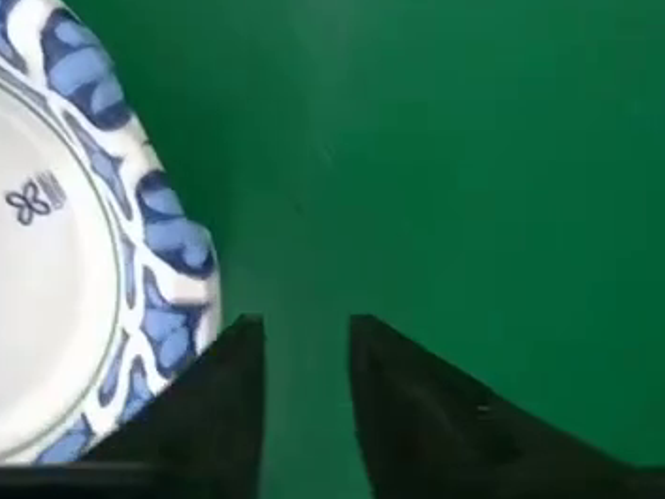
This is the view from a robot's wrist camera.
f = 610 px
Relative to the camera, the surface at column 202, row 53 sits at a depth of 0.16 metres.
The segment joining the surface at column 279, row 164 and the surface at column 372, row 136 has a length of 0.03 metres.
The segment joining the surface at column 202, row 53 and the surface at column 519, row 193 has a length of 0.10 metres.
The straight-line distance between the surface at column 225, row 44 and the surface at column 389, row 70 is 0.05 metres.
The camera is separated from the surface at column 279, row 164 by 0.18 metres.
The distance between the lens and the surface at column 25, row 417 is 0.17 metres.
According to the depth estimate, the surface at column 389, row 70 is 0.17 metres from the camera.
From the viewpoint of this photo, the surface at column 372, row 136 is 0.18 metres away.
